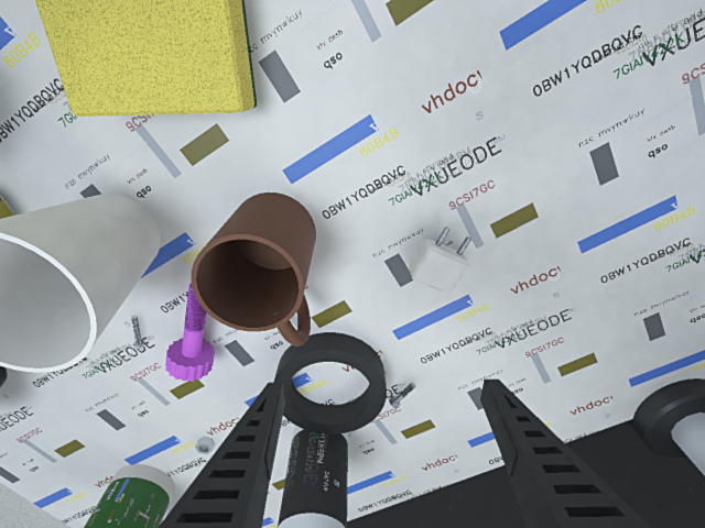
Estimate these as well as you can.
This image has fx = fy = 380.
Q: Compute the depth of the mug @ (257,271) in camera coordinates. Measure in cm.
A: The depth is 29.9 cm.
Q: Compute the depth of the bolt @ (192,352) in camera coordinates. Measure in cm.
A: The depth is 31.8 cm.
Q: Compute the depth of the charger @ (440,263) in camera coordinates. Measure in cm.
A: The depth is 28.7 cm.
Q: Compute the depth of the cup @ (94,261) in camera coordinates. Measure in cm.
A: The depth is 21.3 cm.
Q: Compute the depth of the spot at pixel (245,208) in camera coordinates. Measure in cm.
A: The depth is 25.5 cm.
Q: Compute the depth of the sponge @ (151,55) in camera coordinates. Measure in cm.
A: The depth is 21.0 cm.
